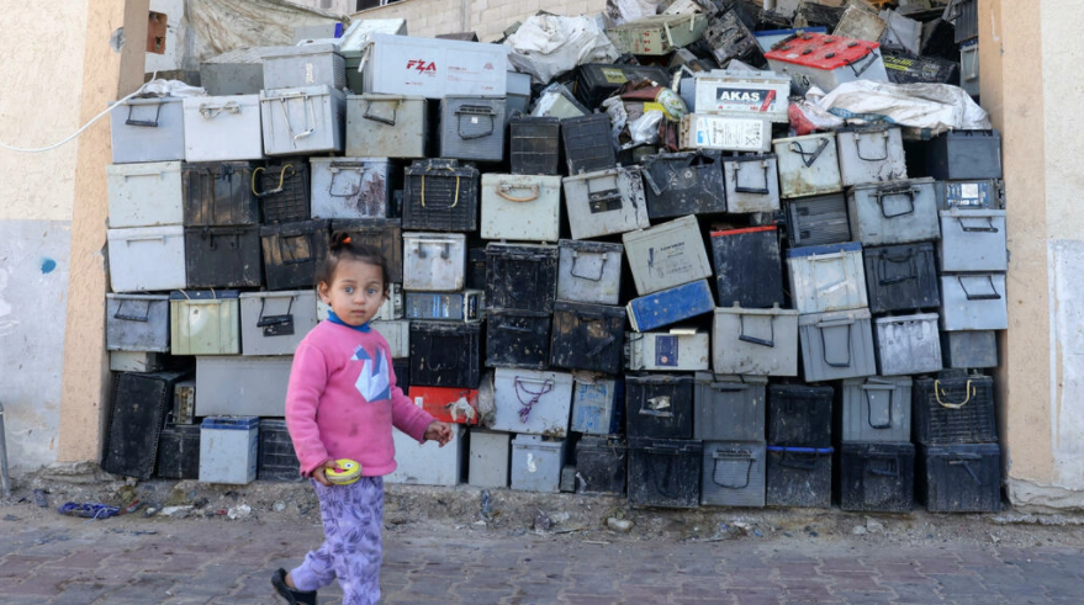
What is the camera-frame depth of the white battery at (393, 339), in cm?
562.5
